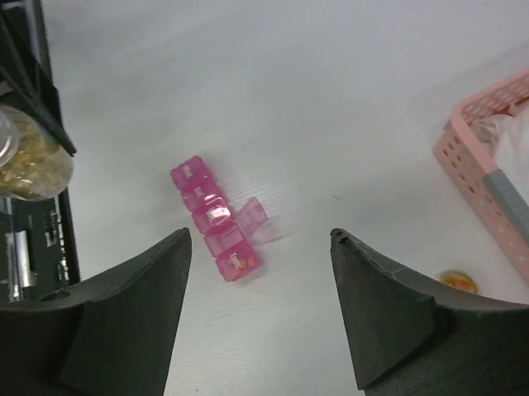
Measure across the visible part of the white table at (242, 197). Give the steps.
Actual size ≈ 45.0 cm
Edges: (70, 197), (461, 197)
Size in pixels = 461 − 70 = 391 px
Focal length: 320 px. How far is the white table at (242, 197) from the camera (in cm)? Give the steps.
Distance = focal length × actual size ÷ size in pixels = 320 × 45.0 ÷ 391 = 36.8 cm
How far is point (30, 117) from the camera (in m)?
0.183
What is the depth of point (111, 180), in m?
0.396
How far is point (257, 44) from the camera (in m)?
0.417
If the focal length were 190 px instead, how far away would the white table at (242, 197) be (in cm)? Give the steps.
Distance = focal length × actual size ÷ size in pixels = 190 × 45.0 ÷ 391 = 21.9 cm
